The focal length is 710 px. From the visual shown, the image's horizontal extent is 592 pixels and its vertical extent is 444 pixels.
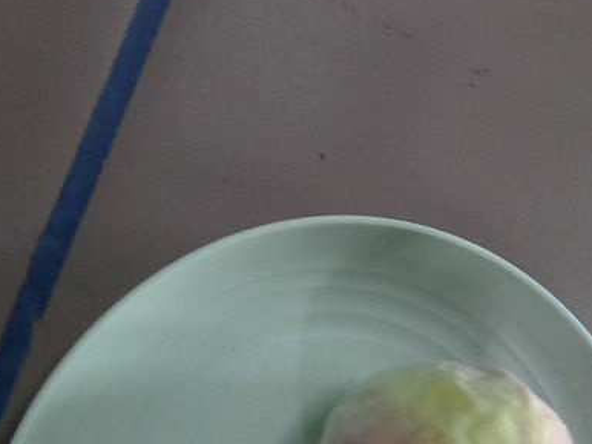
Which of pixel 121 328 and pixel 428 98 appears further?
pixel 428 98

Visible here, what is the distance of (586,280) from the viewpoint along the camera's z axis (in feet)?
0.95

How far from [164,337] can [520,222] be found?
0.15 metres

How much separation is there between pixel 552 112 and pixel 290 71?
0.11 meters

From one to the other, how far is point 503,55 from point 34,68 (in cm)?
18.0

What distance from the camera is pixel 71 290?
0.756 ft

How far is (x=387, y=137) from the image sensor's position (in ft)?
0.89

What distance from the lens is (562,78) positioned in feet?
0.97

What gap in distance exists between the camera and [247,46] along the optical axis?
0.26m

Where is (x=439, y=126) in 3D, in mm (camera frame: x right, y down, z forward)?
(55, -37, 278)

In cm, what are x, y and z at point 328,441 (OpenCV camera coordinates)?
(1.0, 6.6, 21.3)

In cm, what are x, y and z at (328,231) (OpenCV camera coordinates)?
(1.1, 0.3, 23.3)

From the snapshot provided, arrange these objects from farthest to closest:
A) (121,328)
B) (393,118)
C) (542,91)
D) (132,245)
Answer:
(542,91)
(393,118)
(132,245)
(121,328)

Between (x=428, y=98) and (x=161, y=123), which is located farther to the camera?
(x=428, y=98)

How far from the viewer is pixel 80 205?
9.22 inches

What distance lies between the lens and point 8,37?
0.764ft

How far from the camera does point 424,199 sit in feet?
0.90

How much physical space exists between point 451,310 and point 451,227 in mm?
34

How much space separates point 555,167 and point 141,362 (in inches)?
7.08

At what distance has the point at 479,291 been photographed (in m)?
0.26

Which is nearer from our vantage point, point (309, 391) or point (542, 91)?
point (309, 391)

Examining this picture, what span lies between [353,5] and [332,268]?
103 millimetres

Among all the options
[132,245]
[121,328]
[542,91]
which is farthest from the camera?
[542,91]
